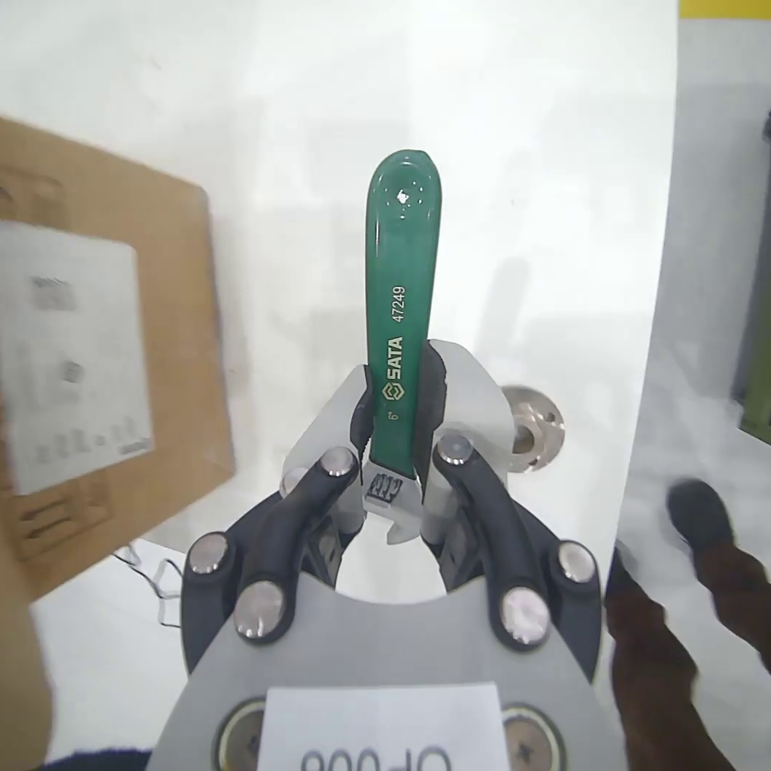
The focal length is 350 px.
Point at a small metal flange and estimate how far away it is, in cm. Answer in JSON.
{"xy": [531, 429], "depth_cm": 20.4}
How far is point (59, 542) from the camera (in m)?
0.168
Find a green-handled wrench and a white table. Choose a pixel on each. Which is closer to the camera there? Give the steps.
Green-handled wrench: pixel (399, 249), depth ≈ 10.5 cm
White table: pixel (531, 146), depth ≈ 19.9 cm
Compare the depths: 10.5 < 19.9
Closer to the camera: green-handled wrench
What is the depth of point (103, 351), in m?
0.198
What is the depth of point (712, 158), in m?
0.655
